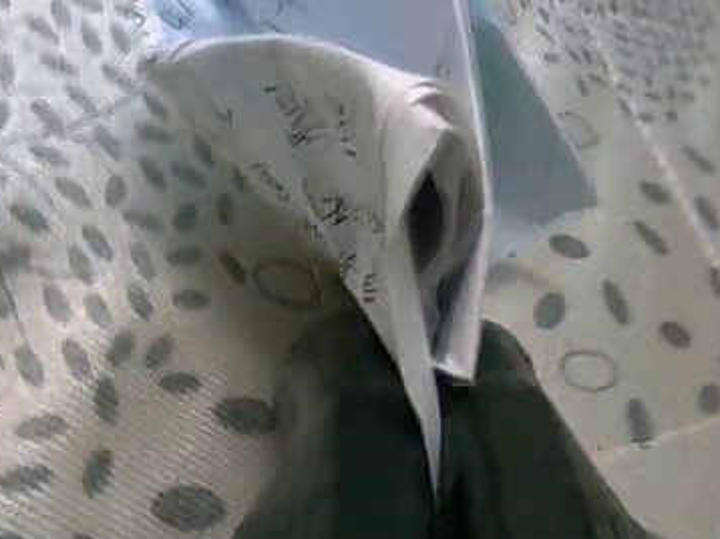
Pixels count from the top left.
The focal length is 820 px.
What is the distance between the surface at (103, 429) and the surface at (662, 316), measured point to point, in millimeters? 106 millimeters.
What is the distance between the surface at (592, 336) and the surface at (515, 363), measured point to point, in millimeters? 56 millimeters.
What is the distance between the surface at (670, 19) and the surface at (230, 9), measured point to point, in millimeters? 154 millimeters.
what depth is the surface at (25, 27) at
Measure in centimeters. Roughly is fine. 11 centimeters.
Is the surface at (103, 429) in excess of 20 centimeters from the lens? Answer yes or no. No.
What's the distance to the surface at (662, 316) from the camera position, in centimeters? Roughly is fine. 15 centimeters.
